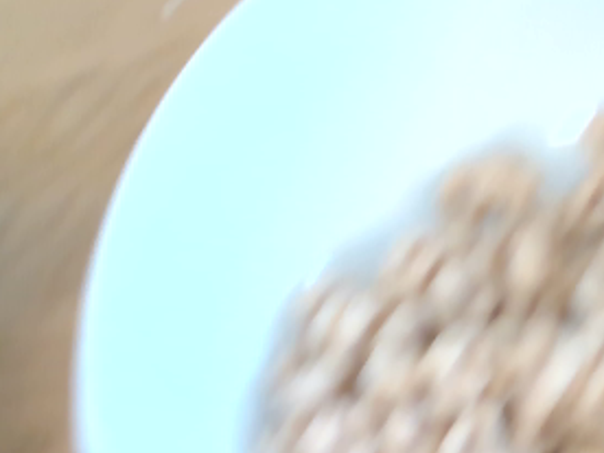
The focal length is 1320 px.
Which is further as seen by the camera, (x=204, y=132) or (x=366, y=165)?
(x=366, y=165)

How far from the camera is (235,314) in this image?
0.249 metres

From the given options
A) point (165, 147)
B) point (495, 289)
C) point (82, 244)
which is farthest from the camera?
point (82, 244)

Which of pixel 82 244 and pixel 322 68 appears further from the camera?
pixel 82 244

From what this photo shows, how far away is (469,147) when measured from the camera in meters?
0.266

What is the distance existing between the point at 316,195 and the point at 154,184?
0.040m

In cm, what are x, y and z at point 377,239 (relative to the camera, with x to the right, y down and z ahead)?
(1.5, 0.3, 26.8)

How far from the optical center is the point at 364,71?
0.247 m

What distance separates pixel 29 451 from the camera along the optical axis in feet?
0.938

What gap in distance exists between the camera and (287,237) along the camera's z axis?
0.842 feet

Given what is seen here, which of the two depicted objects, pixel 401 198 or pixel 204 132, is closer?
pixel 204 132

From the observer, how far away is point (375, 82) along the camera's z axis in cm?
25.0

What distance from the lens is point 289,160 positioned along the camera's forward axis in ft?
0.821

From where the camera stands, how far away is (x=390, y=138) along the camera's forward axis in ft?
0.853

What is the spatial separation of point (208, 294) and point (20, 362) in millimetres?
68

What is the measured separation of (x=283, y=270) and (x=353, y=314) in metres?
0.016

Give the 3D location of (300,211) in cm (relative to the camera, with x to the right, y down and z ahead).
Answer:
(0.0, -0.3, 25.7)

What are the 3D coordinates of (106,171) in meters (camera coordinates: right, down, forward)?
(-0.043, -0.012, 0.298)

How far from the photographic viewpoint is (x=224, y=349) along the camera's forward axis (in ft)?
0.809

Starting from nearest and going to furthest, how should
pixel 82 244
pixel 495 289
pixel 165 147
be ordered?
1. pixel 165 147
2. pixel 495 289
3. pixel 82 244

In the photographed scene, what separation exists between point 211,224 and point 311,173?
0.025 meters

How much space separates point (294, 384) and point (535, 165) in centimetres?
6.6

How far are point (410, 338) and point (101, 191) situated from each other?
0.083 m
